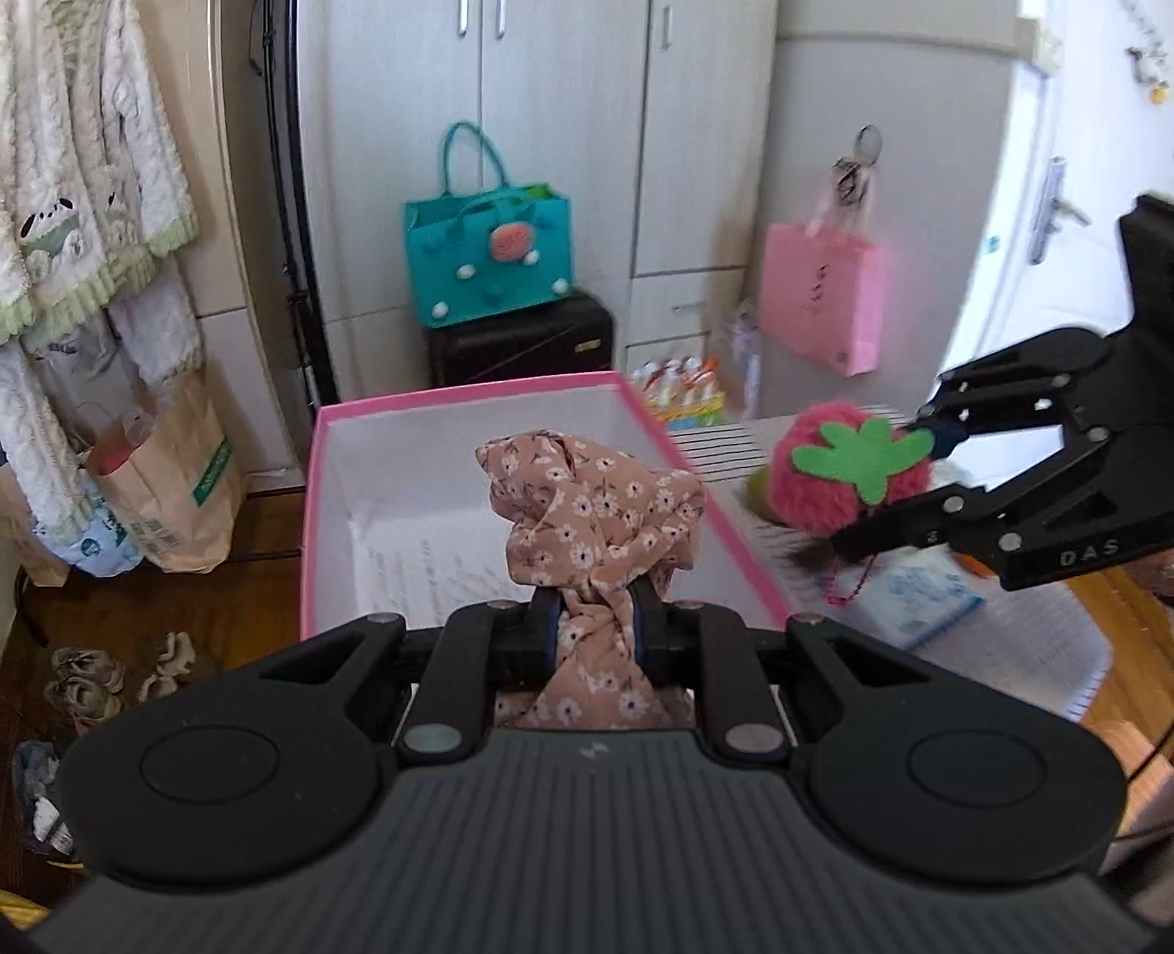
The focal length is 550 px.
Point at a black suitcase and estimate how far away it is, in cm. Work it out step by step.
Pixel: (569, 336)
Endpoints: (427, 348), (613, 329)
Span in the image = √((613 − 427)² + (348 − 329)²) = 187 px
True span ≈ 35.5 cm
Distance = focal length × true span / span in the image = 550 × 35.5 / 187 = 104.4 cm
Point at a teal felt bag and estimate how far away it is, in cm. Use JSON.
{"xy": [491, 253], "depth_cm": 88.0}
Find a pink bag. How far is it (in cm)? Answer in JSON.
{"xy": [821, 303], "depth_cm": 103.8}
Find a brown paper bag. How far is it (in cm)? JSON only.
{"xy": [177, 494], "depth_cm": 80.9}
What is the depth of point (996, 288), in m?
0.766
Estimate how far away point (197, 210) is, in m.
0.821
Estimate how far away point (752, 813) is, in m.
0.044
